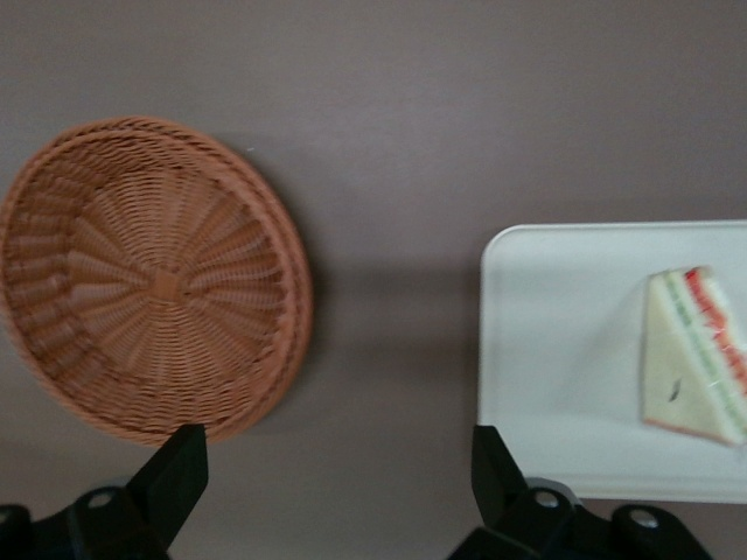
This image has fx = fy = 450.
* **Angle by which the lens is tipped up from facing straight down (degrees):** 13
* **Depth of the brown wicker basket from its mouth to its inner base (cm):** 5
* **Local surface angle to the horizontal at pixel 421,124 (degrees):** 0
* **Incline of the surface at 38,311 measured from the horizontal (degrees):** 60
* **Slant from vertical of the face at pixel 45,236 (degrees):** 31
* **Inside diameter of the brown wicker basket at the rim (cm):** 27
